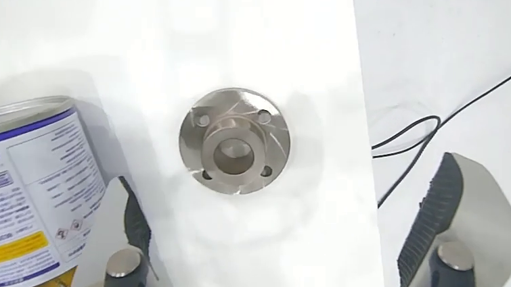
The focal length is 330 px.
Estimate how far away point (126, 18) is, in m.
0.143
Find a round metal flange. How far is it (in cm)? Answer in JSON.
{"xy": [233, 143], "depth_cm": 15.4}
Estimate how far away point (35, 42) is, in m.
0.141
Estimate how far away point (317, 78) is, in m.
0.165
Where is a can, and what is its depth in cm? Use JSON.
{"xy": [7, 185], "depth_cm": 10.7}
